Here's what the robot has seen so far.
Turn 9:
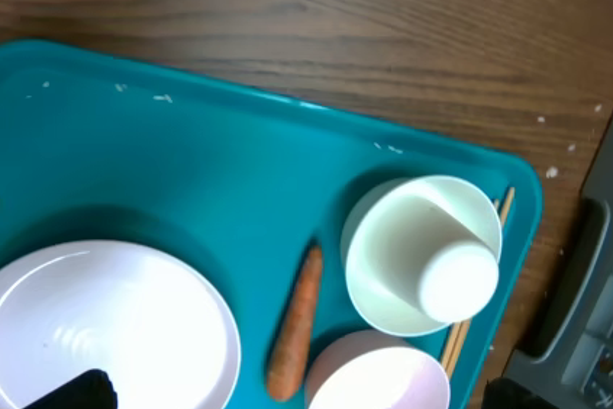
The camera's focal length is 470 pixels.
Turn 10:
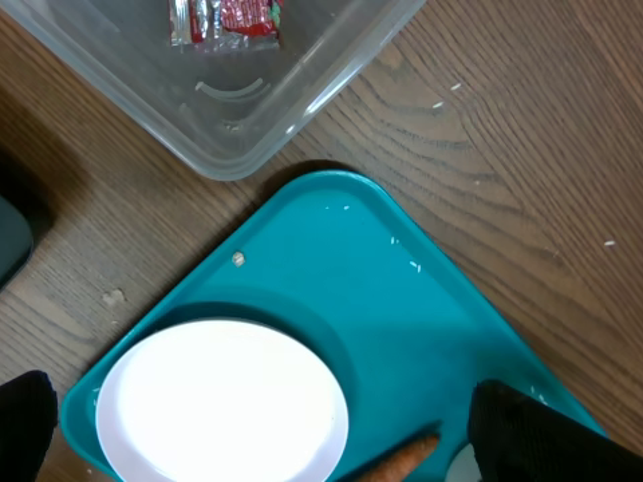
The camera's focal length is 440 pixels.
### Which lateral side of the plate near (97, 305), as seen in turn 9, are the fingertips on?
right

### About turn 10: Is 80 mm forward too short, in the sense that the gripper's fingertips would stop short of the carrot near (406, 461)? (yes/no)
Yes.

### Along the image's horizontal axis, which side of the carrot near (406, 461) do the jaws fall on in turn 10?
left

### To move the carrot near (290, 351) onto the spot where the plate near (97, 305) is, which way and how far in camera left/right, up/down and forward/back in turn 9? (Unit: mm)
left by 131, then up by 40, then back by 32

